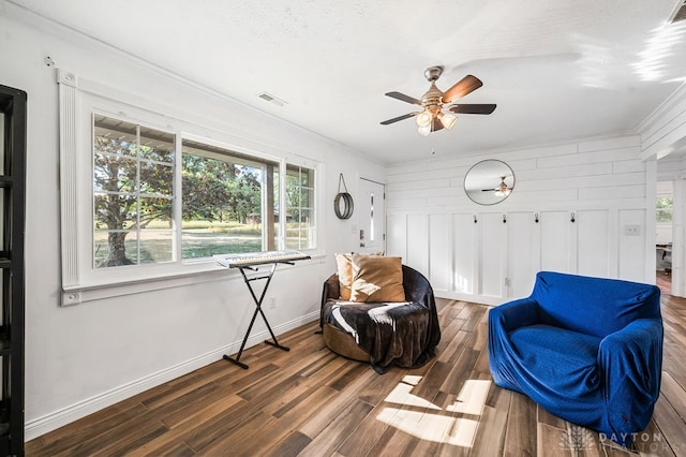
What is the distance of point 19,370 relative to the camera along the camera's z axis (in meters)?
1.36

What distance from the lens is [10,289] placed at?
4.59 feet

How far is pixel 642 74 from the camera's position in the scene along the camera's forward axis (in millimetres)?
2207

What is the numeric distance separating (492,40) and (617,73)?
1.24 metres

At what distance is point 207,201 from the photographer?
2.82 metres

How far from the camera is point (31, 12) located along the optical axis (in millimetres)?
1588

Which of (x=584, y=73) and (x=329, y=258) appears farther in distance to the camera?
(x=329, y=258)

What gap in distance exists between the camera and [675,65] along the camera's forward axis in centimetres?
208

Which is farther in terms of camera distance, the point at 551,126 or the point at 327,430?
the point at 551,126

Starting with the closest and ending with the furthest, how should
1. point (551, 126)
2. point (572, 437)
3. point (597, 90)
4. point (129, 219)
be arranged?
point (572, 437) < point (129, 219) < point (597, 90) < point (551, 126)

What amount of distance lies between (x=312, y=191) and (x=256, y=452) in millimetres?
2757

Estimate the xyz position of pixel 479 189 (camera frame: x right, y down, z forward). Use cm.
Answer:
(215, -62, 446)

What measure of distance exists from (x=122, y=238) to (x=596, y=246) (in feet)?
17.2

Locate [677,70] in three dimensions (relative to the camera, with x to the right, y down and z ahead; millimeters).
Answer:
(2528, -1193, 2141)

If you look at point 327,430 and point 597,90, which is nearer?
point 327,430

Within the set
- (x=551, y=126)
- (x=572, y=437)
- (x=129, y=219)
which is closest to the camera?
(x=572, y=437)

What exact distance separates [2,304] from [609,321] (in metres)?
3.77

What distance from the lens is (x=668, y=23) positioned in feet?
5.37

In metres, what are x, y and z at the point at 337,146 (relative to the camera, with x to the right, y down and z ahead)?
(-0.08, -1.17, 4.03)

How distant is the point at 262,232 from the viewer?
329cm

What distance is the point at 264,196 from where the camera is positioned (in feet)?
10.9

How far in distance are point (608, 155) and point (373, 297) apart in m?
3.63

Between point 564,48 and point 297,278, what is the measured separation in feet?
10.2
